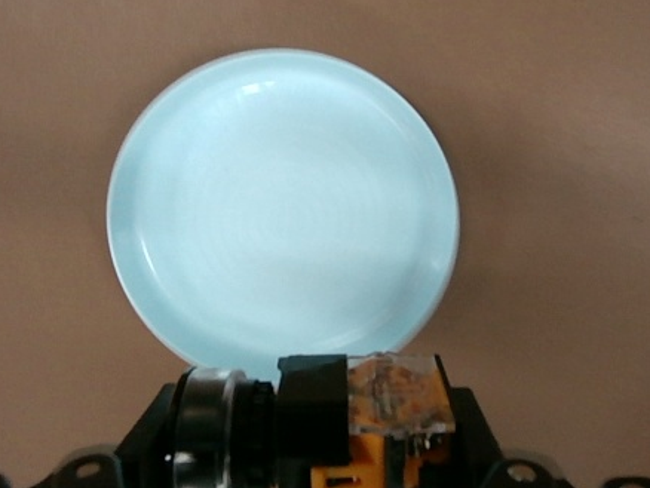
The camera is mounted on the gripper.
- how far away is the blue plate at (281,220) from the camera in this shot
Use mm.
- 320 mm.
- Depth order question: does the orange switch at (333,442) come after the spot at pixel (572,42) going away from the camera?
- No.
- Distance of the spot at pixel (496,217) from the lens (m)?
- 0.326 m.
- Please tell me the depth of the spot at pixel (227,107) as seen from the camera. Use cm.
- 30.0 cm.
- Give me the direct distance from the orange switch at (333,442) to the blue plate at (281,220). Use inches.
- 8.0 in.
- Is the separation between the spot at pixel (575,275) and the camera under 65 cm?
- Yes.
